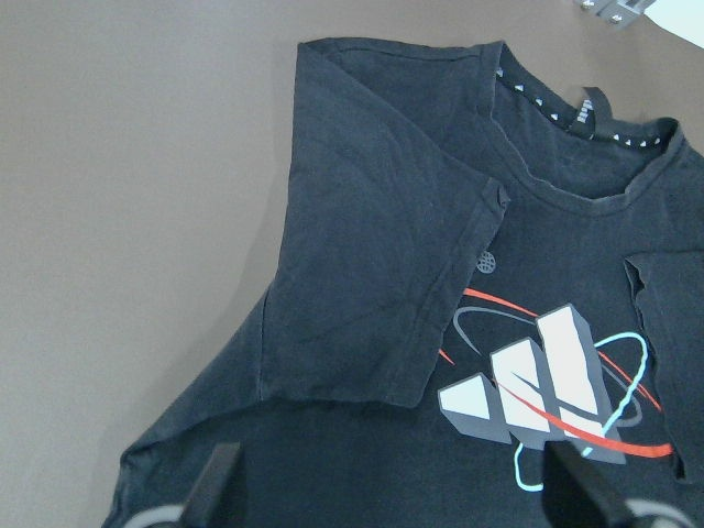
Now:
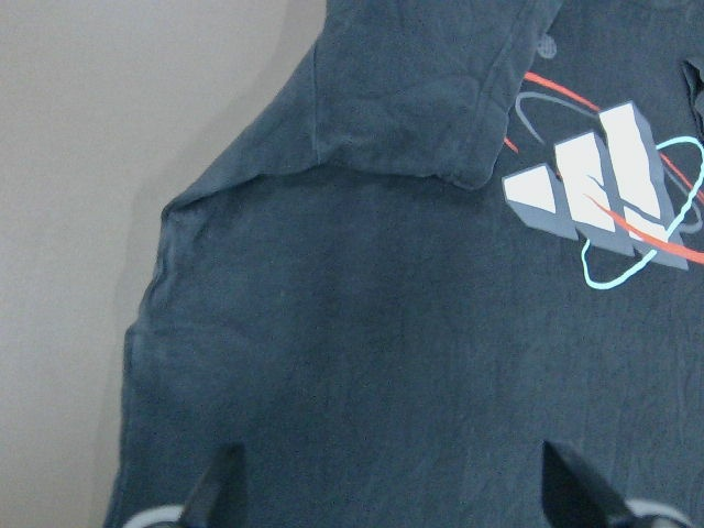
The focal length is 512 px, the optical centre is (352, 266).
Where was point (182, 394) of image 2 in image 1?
out of view
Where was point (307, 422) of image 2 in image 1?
out of view
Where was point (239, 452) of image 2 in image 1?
on the gripper
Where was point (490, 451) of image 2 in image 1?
out of view
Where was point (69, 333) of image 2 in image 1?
out of view
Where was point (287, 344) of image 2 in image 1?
out of view
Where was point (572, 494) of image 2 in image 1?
on the gripper
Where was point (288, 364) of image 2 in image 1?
out of view
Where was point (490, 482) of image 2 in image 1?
out of view
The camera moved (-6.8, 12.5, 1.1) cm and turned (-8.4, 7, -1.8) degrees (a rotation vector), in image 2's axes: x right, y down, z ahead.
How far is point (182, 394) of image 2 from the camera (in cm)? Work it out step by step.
Same point in image 1: out of view, so can't triangulate
Depth ~ 23.8 cm
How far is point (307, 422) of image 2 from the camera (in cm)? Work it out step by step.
Same point in image 1: out of view, so can't triangulate
Depth ~ 25.7 cm
